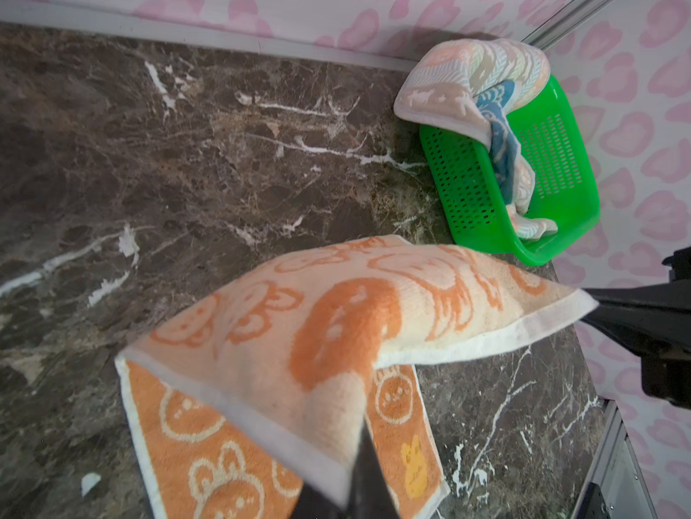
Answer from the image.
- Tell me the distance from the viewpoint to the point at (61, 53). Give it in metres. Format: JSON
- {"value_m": 0.207}
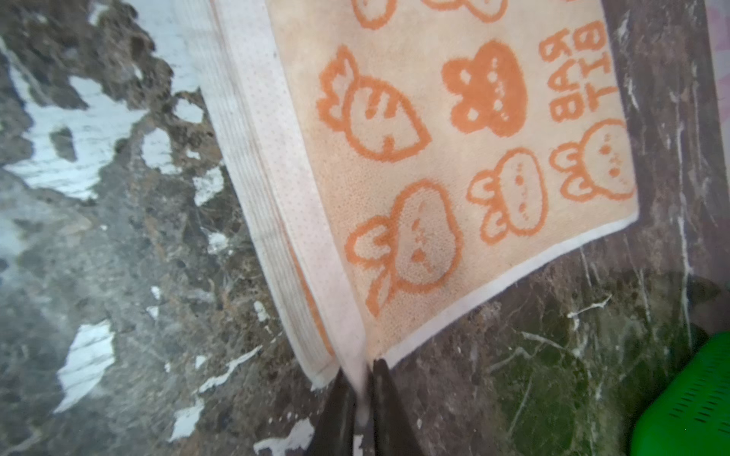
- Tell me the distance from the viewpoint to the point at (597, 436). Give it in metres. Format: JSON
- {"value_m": 0.193}
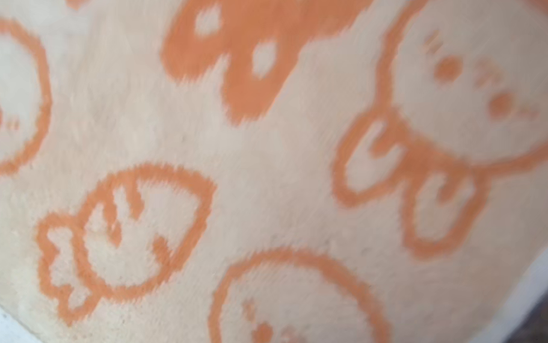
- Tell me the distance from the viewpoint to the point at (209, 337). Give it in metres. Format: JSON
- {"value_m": 0.114}
